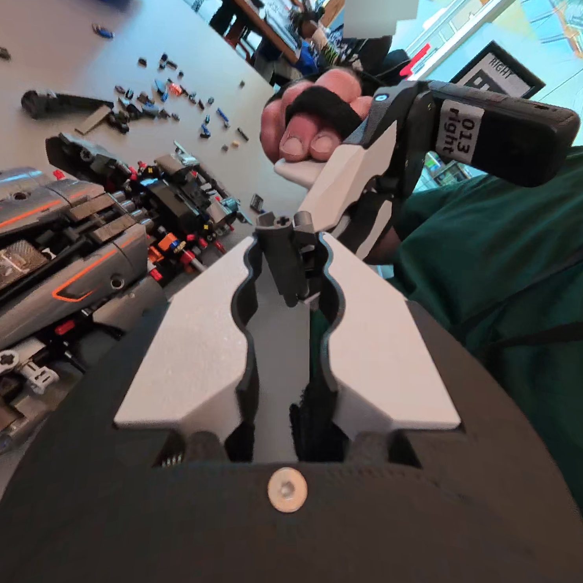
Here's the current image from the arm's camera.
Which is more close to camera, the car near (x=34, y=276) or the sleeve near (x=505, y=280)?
That's the car.
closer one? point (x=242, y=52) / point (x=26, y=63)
Point (x=26, y=63).
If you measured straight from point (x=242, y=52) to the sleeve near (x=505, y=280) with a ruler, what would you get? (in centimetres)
Roughly 255.2 centimeters.
